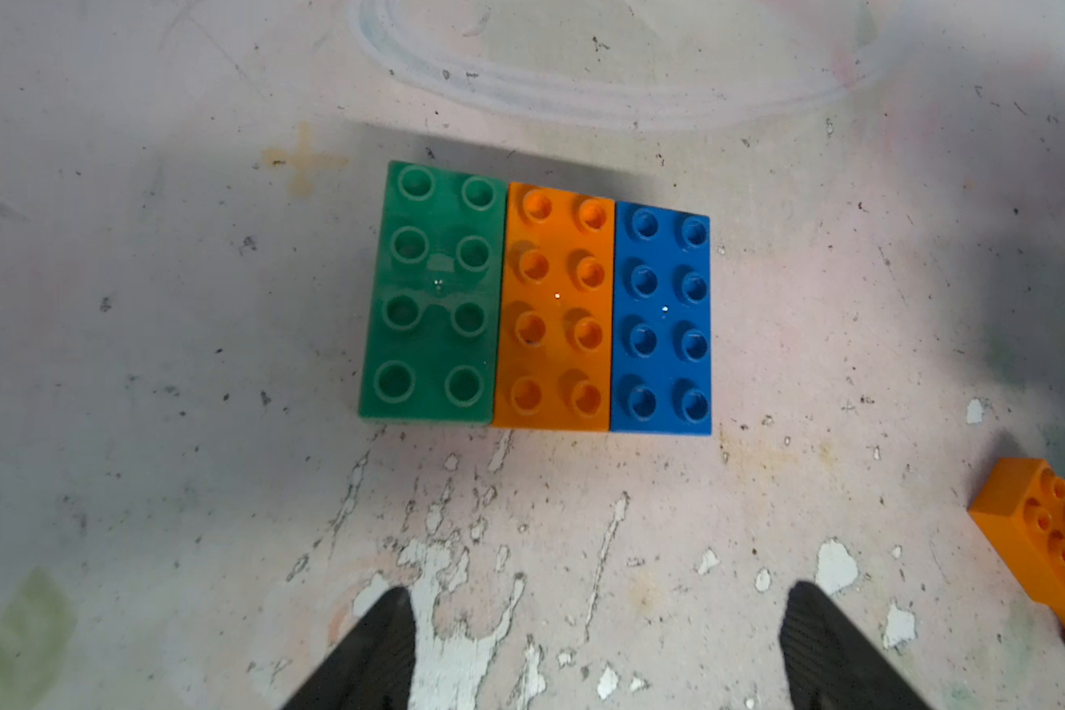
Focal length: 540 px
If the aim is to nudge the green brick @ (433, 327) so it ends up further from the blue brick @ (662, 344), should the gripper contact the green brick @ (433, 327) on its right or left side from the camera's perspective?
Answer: right
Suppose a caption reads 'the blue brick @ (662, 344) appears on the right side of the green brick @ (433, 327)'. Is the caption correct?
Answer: yes
